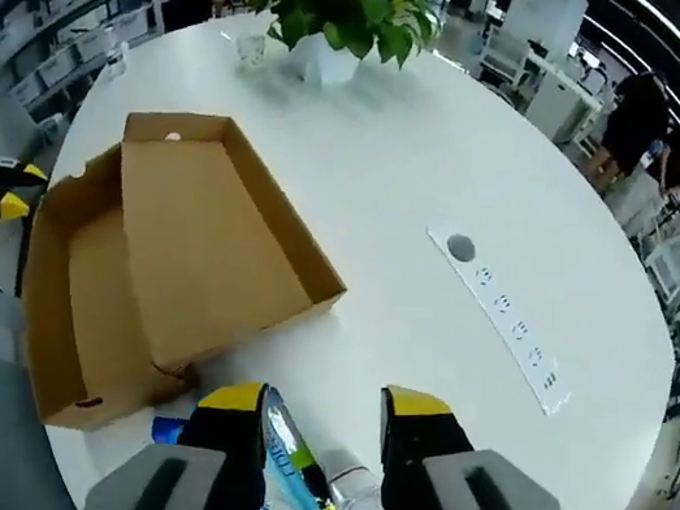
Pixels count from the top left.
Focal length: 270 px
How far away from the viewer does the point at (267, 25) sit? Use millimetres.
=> 813 mm
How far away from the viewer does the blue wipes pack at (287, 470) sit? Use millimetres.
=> 160 mm
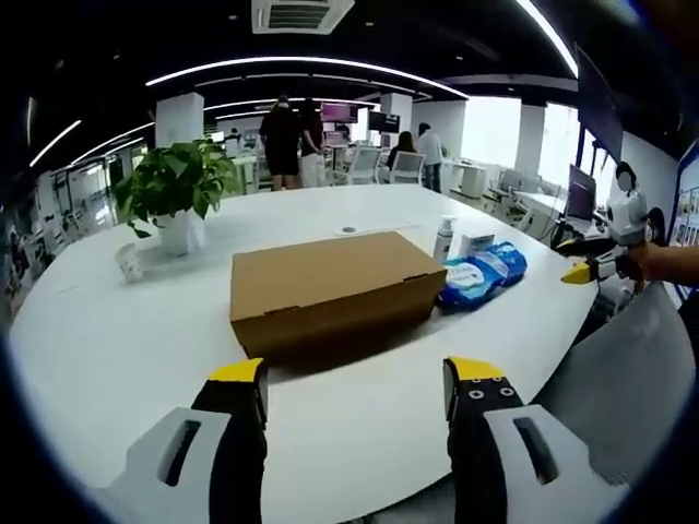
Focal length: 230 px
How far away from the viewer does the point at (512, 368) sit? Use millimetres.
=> 262 mm
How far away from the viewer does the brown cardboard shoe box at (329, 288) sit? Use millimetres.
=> 274 mm
